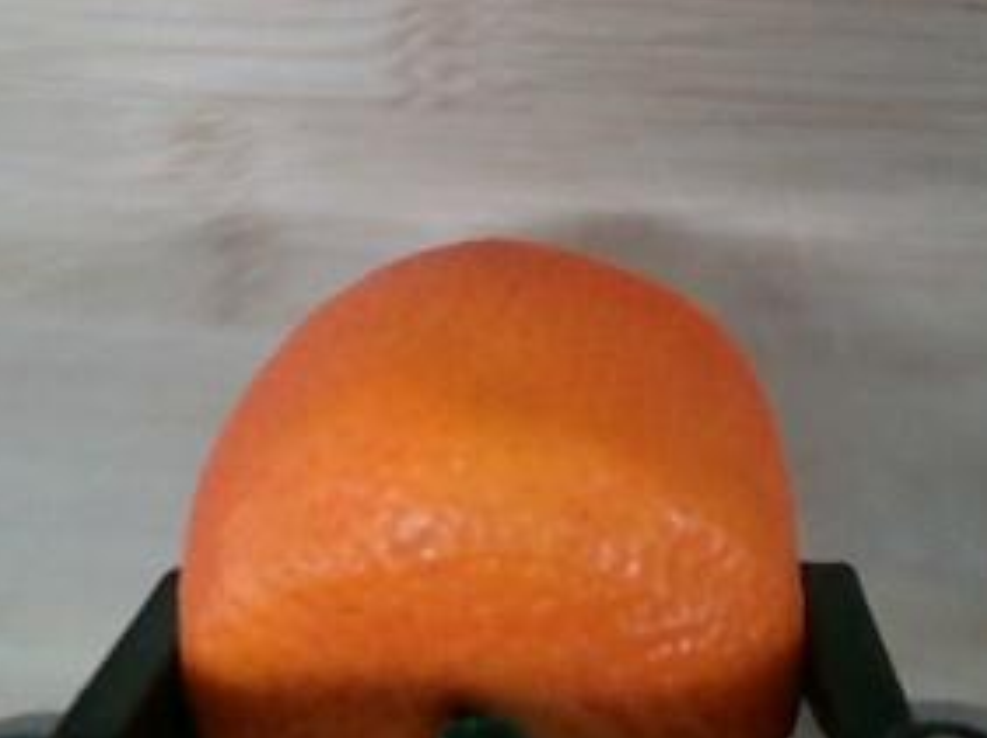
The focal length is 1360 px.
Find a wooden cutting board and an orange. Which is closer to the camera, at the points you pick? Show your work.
Wooden cutting board: pixel (589, 19), depth: about 19.1 cm
Orange: pixel (491, 578), depth: about 11.9 cm
Depths: 11.9 < 19.1
Closer: orange
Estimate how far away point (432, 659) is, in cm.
12.1
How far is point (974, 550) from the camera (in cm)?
22.1
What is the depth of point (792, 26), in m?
0.19
